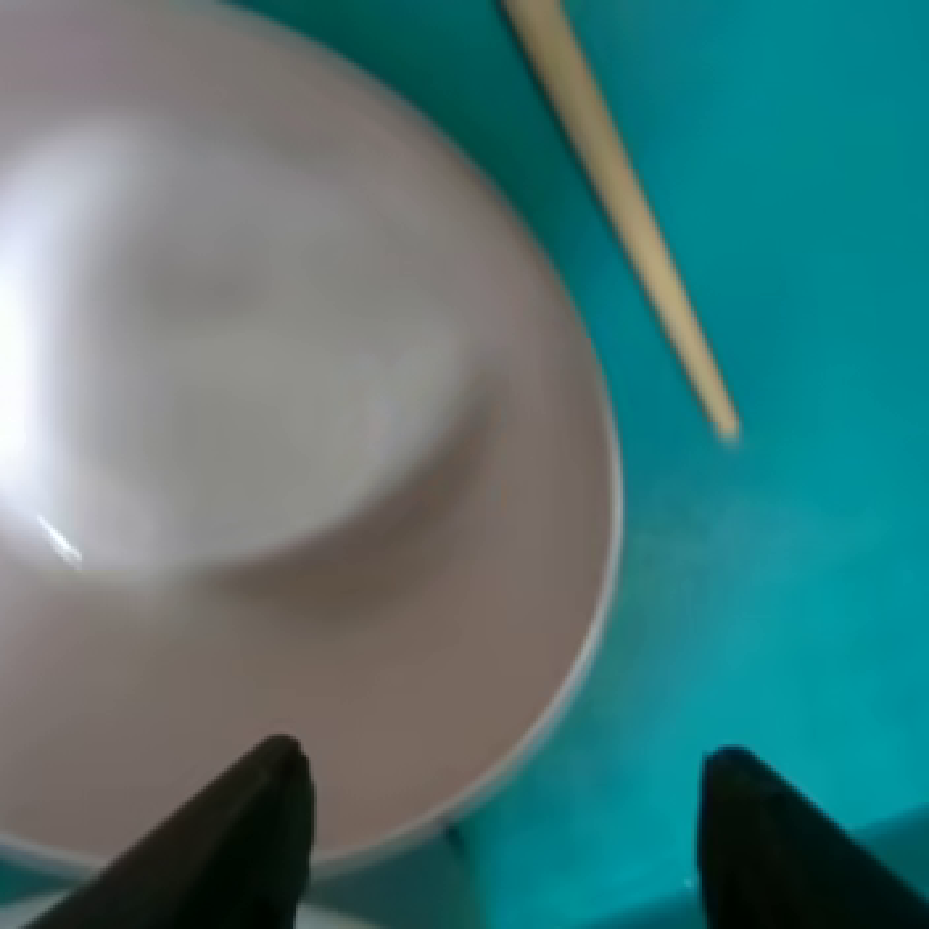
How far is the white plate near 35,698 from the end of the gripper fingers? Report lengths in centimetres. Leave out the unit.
7.8
